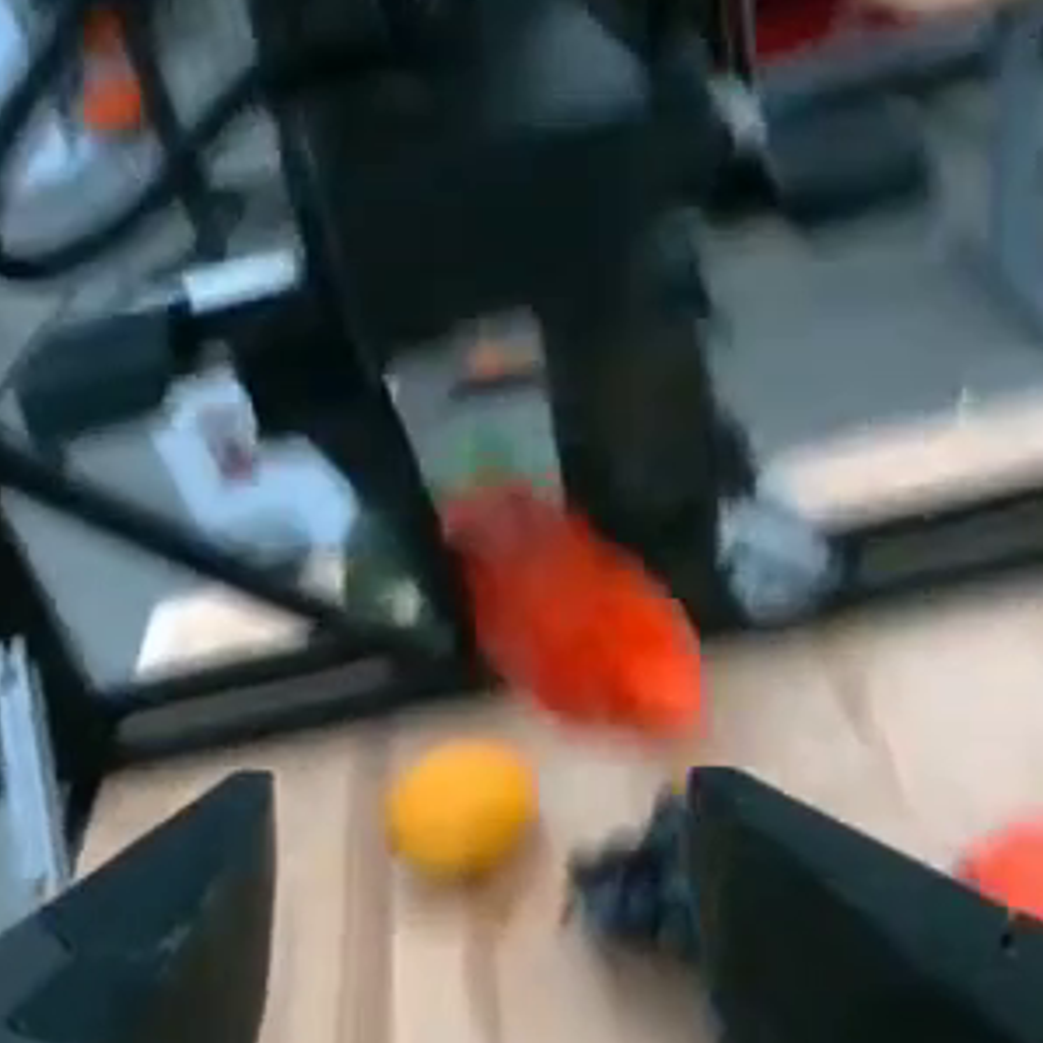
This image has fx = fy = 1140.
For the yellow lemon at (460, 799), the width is 6.9 cm.
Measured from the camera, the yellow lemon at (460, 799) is 52.1 cm away.
